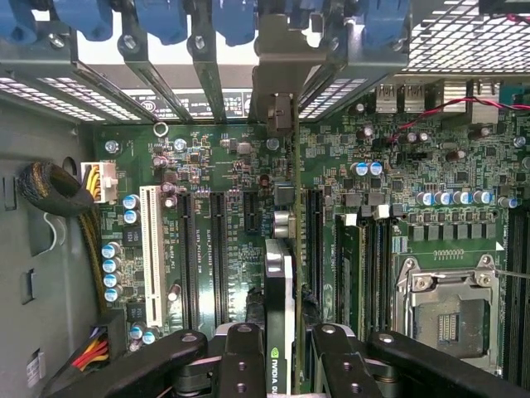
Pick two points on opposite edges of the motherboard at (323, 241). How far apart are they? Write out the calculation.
True size ≈ 27.3 cm
Opposite edges: (104, 240), (508, 242)
Apparent size = √((508 - 104)² + (242 - 240)²) = 404 px
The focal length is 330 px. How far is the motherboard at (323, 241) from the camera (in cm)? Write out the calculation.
Distance = focal length · true size / apparent size = 330 · 27.3 / 404 = 22.3 cm
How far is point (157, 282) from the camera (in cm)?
19.9
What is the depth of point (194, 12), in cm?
9.2
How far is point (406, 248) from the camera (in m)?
0.22
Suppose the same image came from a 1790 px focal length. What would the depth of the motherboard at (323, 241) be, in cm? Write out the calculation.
Distance = focal length · true size / apparent size = 1790 · 27.3 / 404 = 121.0 cm
